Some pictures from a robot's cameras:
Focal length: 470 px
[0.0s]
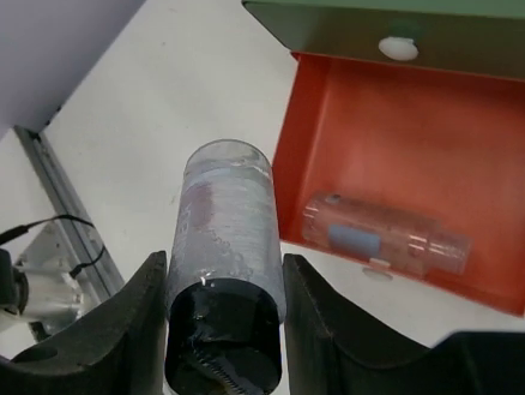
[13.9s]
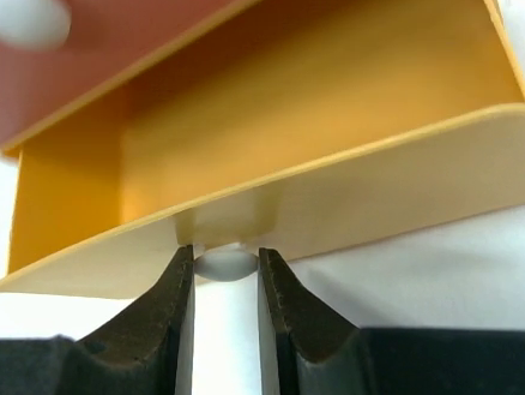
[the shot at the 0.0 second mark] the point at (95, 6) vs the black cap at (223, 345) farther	the point at (95, 6)
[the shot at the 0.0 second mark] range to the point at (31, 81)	27.0 in
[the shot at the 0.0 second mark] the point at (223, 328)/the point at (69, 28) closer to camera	the point at (223, 328)
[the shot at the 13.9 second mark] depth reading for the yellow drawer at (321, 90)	7.5 in
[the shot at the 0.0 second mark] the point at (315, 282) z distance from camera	4.5 in
